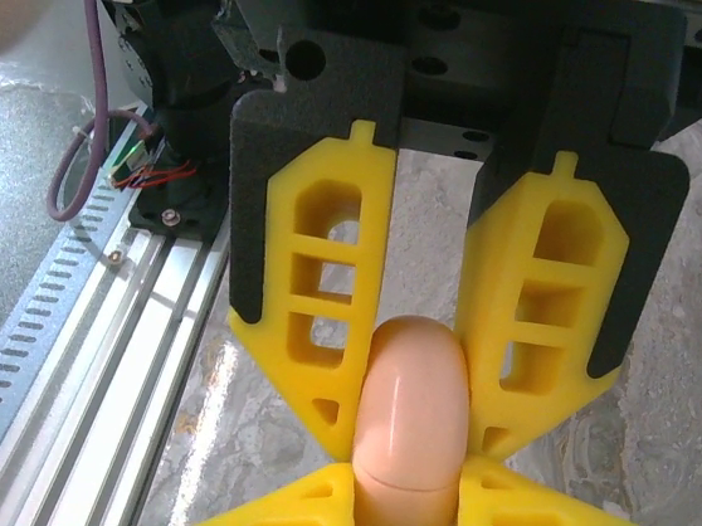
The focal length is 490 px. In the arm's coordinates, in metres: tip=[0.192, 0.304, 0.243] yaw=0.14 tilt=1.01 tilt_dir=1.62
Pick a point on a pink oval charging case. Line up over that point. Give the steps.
Pink oval charging case: pixel (410, 441)
Going straight down, the gripper lands at: (405, 488)
Gap right in the image ≈ -0.003 m
Gap up in the image ≈ 0.003 m
Image right, in the arm's axes = (cos(yaw), sin(yaw)) = (cos(0.14), sin(0.14)) = (0.990, 0.140)
Image up, in the arm's axes = (-sin(yaw), cos(yaw)) = (-0.140, 0.990)
Move = gap right × image right + gap up × image up = -0.003 × (0.990, 0.140) + 0.003 × (-0.140, 0.990) = (-0.003, 0.003) m
Target = tip + move = (0.192, 0.304) + (-0.003, 0.003) = (0.189, 0.307) m
Length of the move = √((-0.003)² + 0.003²) = 0.004 m
Lined up already (within 0.02 m)? 0.004 < 0.02, so yes
